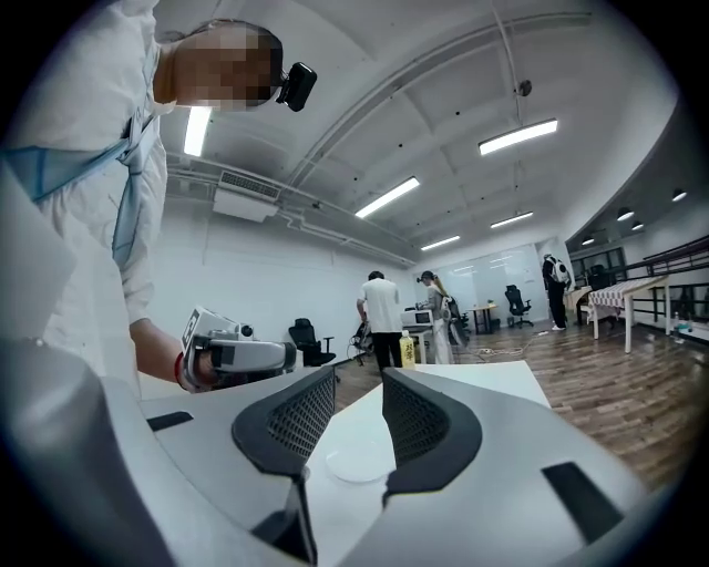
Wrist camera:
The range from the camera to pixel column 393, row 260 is 225.0 inches.
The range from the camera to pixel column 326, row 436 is 13.3 inches.
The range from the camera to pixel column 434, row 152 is 88.1 inches.
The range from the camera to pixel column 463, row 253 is 187.8 inches.
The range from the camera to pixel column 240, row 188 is 68.7 inches.
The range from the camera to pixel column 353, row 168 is 99.4 inches.
